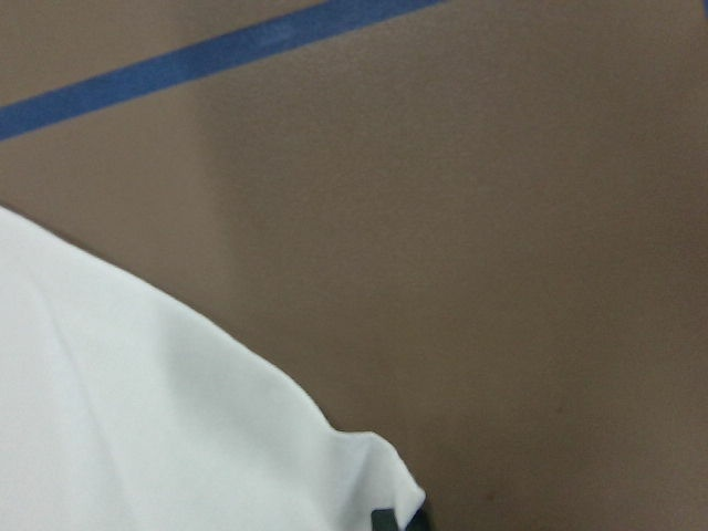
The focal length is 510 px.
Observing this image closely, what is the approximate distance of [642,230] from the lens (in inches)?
5.79

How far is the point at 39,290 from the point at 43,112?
0.189ft

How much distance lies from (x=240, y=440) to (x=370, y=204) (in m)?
0.09

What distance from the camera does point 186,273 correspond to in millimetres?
164

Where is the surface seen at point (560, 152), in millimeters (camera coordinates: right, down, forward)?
(59, -32, 148)

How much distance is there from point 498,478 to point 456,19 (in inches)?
5.44

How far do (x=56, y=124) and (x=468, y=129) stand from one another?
130mm

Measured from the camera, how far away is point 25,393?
172mm

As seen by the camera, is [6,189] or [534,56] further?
[6,189]

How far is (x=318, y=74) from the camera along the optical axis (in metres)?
0.15

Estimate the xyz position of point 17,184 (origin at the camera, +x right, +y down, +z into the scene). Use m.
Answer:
(-0.111, -0.026, 0.167)

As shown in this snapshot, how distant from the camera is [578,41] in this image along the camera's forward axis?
144 millimetres

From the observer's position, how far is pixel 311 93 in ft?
0.51

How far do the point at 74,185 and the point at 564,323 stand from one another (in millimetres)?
159

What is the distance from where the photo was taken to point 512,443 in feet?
0.51

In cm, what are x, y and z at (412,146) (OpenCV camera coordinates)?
(1.7, -3.5, 15.2)

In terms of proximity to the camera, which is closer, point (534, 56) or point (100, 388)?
point (534, 56)

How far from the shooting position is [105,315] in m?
0.17

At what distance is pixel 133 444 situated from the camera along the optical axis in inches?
6.65

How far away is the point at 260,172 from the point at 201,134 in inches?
0.86
